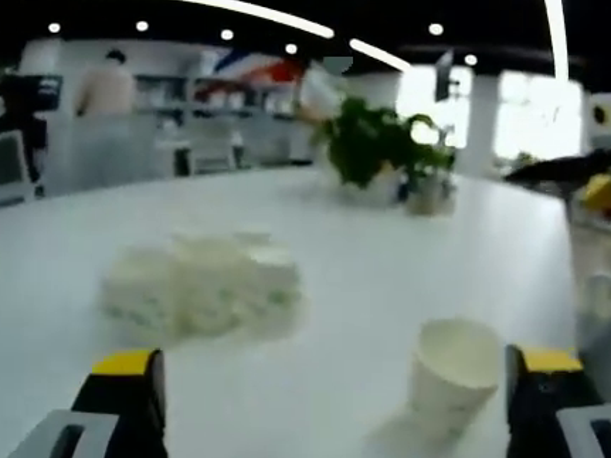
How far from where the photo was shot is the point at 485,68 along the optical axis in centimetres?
429.5

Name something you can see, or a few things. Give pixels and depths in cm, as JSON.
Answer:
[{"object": "potted plant", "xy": [382, 151], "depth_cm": 72.9}, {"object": "white desk", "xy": [312, 441], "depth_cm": 17.9}, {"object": "single paper cup", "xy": [455, 373], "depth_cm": 14.5}]

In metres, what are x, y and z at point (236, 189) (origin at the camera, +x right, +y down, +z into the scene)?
(-0.215, -0.121, 0.913)

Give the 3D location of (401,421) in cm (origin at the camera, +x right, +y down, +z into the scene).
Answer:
(7.2, 15.2, 19.3)

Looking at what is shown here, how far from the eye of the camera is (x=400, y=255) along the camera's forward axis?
50.3 cm

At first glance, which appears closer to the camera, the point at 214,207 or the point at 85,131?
the point at 214,207

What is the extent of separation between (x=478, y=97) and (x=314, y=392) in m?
5.927

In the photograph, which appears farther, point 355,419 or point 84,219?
point 84,219

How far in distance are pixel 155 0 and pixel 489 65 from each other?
230.33 inches

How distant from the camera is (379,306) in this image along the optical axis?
0.354 m

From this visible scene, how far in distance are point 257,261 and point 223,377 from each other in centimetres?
11.1

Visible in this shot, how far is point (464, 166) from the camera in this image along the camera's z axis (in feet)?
16.405

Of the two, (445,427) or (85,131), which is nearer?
(445,427)

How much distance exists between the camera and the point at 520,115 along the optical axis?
404.2 centimetres

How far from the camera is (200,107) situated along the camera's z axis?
4.790 metres

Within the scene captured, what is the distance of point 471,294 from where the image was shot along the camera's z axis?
38.0 centimetres

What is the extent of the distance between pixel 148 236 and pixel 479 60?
6033 millimetres

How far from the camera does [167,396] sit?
20.3 cm
